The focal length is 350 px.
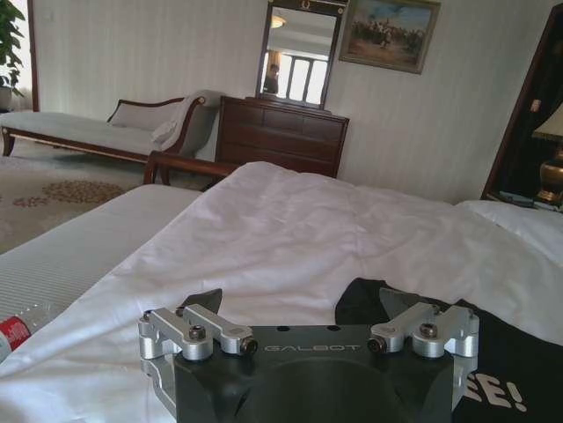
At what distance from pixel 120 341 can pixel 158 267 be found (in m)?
0.202

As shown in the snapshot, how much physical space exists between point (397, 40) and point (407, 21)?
6.85 inches

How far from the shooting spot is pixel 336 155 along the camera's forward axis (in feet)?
10.387

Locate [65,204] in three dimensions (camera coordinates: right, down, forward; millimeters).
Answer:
(-1518, -81, 2411)

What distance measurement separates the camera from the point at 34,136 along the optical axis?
10.014ft

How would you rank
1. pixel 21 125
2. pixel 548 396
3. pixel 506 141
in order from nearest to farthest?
pixel 548 396 < pixel 21 125 < pixel 506 141

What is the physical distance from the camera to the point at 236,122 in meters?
3.152

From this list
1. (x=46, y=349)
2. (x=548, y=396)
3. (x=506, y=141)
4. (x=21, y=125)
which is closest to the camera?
(x=46, y=349)

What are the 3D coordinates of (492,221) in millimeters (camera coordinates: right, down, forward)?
(898, 26, 1480)

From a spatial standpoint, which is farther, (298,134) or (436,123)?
(436,123)

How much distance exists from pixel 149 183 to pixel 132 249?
2.474 ft

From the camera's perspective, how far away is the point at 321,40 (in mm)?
3284

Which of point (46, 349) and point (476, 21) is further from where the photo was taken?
point (476, 21)

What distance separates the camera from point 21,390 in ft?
1.154

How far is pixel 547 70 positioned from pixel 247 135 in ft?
9.034

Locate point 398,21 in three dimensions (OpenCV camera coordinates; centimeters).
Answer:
(107.6, -179.6, 319.5)

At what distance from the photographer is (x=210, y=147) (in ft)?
11.975

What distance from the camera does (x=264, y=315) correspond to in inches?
21.24

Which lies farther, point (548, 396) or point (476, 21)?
point (476, 21)

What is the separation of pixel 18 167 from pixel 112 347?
129.83 inches

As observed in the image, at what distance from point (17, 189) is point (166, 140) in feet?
3.771

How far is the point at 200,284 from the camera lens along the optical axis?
590 mm

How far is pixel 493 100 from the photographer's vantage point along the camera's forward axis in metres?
3.344
